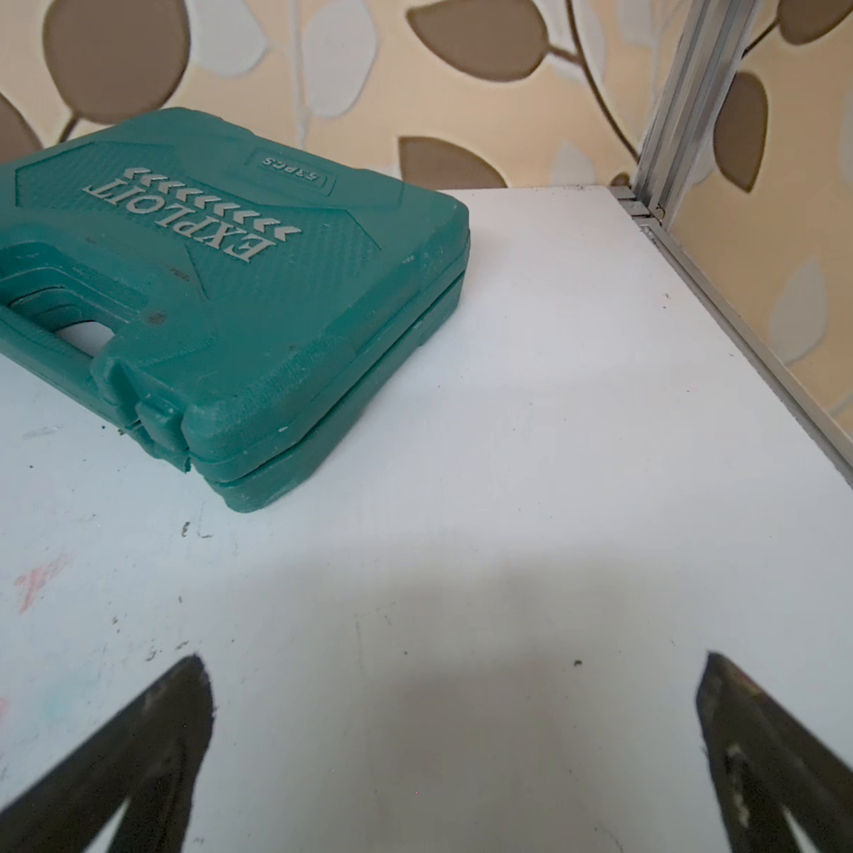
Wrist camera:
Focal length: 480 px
Operator: relative position of the closed green tool case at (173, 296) wrt fingertips in gripper coords
Options: left: 11.5 cm, up: 4.3 cm, forward: 13.3 cm | left: 11.5 cm, down: 4.3 cm, forward: 13.3 cm | right: 11.5 cm, up: 4.3 cm, forward: 13.3 cm | right: 11.5 cm, down: 4.3 cm, forward: 13.3 cm
Robot: left: 11.5 cm, up: 4.3 cm, forward: 13.3 cm
